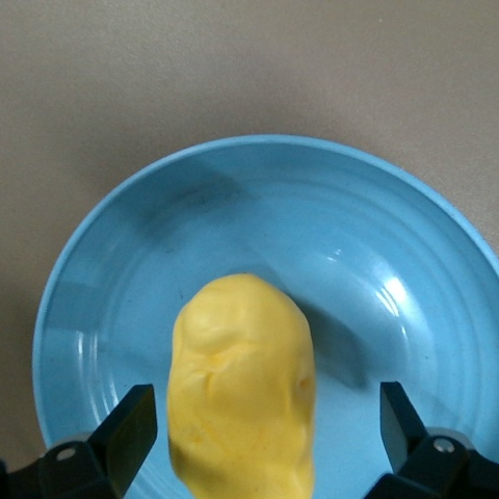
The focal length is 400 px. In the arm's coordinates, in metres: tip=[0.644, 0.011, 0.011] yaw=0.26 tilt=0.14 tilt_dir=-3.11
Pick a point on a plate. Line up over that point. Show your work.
Plate: pixel (409, 300)
Going straight down, the gripper lands at: (268, 397)
Error right in the picture ≈ 0.056 m
Error up in the picture ≈ 0.040 m
Picture right, in the arm's axes = (cos(yaw), sin(yaw)) = (cos(0.26), sin(0.26)) = (0.966, 0.257)
Picture up, in the arm's axes = (-sin(yaw), cos(yaw)) = (-0.257, 0.966)
Move = error right * picture right + error up * picture up = 0.056 * (0.966, 0.257) + 0.040 * (-0.257, 0.966) = (0.044, 0.053) m
Goal = tip + move = (0.644, 0.011) + (0.044, 0.053) = (0.688, 0.064) m
Length of the move = sqrt(0.044^2 + 0.053^2) = 0.069 m
Already lined up (within 0.02 m)? 0.069 >= 0.02, so no
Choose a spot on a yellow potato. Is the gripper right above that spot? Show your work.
Yellow potato: pixel (242, 373)
Going straight down, the gripper lands at: (268, 397)
Error right in the picture ≈ 0.000 m
Error up in the picture ≈ 0.027 m
Picture right, in the arm's axes = (cos(yaw), sin(yaw)) = (cos(0.26), sin(0.26)) = (0.966, 0.257)
Picture up, in the arm's axes = (-sin(yaw), cos(yaw)) = (-0.257, 0.966)
Move = error right * picture right + error up * picture up = 0.000 * (0.966, 0.257) + 0.027 * (-0.257, 0.966) = (-0.007, 0.026) m
Goal = tip + move = (0.644, 0.011) + (-0.007, 0.026) = (0.637, 0.037) m
Length of the move = sqrt((-0.007)^2 + 0.026^2) = 0.027 m
Lined up (within 0.02 m)? 0.027 >= 0.02, so no
